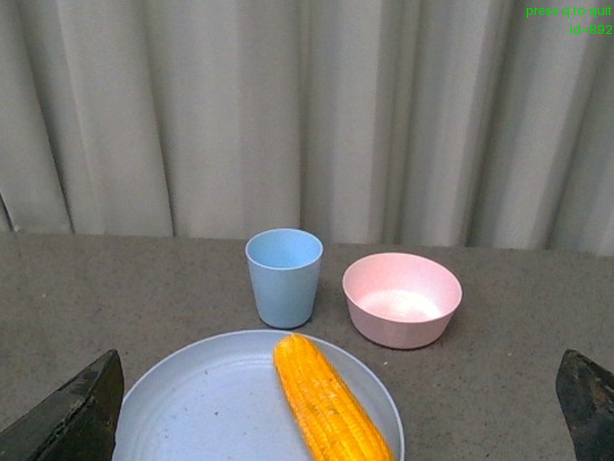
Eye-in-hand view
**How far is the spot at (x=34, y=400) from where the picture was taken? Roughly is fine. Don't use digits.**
four hundred fifty-seven millimetres

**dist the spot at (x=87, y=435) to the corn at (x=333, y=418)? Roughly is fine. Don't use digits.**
three hundred twenty-two millimetres

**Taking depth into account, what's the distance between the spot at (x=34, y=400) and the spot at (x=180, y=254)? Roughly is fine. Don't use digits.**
two hundred sixty-one millimetres

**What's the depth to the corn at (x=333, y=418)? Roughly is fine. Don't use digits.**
three hundred eighty-one millimetres

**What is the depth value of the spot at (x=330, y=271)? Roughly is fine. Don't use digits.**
six hundred forty-seven millimetres

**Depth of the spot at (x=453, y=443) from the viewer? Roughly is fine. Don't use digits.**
four hundred twenty-two millimetres

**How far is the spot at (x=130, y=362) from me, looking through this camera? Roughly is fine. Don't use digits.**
five hundred millimetres

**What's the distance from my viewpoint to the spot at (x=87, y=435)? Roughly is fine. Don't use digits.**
eighty-two millimetres

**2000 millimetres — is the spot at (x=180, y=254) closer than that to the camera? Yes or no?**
yes

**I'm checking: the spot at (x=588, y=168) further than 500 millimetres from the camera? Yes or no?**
yes

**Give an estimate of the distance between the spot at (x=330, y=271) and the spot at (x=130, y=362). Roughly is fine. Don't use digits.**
two hundred sixty-one millimetres

